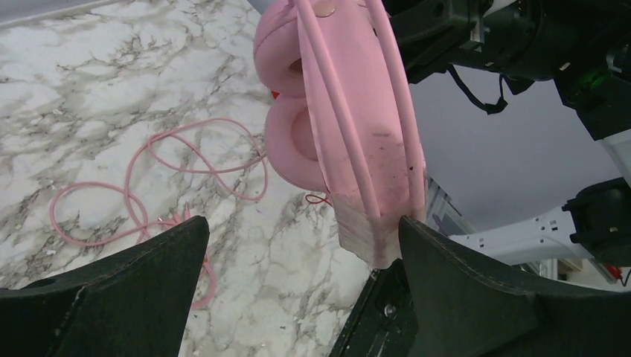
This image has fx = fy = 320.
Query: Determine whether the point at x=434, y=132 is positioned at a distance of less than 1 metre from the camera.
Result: Yes.
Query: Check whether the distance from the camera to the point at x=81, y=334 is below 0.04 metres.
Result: No.
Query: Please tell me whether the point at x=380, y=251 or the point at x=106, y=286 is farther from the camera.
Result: The point at x=380, y=251.
